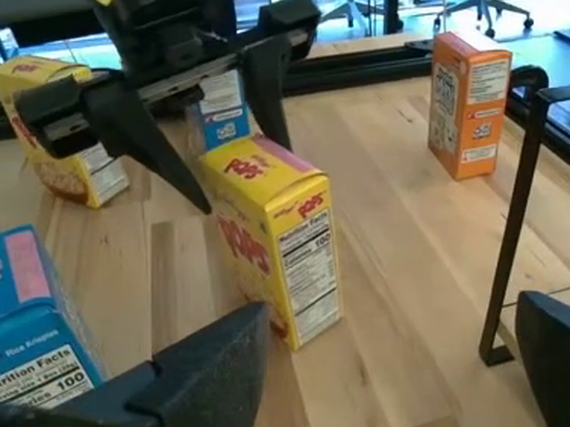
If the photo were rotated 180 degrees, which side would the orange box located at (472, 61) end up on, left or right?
Left.
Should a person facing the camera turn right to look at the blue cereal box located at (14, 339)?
Yes.
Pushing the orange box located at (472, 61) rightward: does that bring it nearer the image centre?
No.
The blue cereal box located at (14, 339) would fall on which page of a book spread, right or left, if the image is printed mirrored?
Right.
